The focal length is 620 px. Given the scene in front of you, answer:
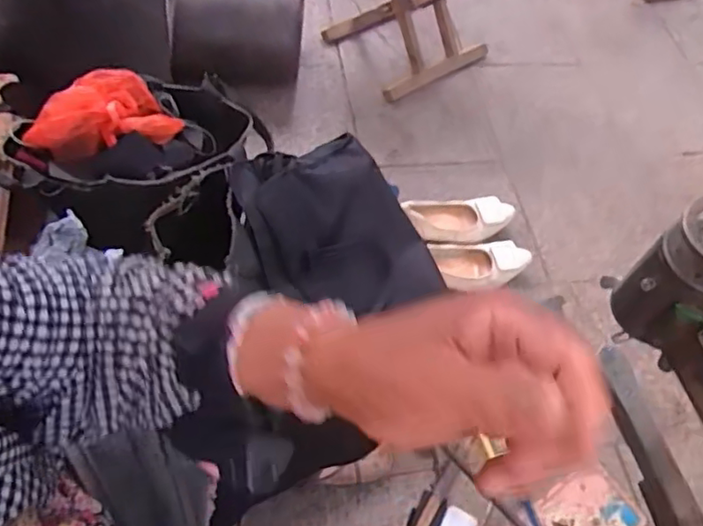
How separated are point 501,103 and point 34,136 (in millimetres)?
928

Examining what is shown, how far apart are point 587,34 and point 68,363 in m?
1.422

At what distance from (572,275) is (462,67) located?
53.5cm

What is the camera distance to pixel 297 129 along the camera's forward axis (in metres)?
1.264

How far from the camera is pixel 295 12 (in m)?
1.225

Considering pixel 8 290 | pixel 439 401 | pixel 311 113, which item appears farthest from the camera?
pixel 311 113

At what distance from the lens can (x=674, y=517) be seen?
45.1cm

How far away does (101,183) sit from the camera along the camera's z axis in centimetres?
81.1

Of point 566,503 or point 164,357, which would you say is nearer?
point 164,357

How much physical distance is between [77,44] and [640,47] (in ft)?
3.928

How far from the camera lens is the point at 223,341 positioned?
0.301 meters

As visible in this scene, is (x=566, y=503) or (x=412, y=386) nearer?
(x=412, y=386)

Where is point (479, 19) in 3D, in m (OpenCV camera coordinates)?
(0.294, -0.561, 1.425)

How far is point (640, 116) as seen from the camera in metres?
1.307

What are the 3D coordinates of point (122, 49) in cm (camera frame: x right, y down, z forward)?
(-38.2, -35.5, 103.0)

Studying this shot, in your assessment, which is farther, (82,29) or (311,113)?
(311,113)

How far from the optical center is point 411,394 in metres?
0.229

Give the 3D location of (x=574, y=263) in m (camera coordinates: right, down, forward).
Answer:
(0.399, 0.001, 1.107)

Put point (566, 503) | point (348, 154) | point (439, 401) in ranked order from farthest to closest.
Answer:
point (348, 154)
point (566, 503)
point (439, 401)

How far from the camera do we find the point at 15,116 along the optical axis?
878mm

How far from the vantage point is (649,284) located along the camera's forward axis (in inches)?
15.75

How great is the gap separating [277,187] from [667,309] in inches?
22.37

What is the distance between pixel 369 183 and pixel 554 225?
388mm
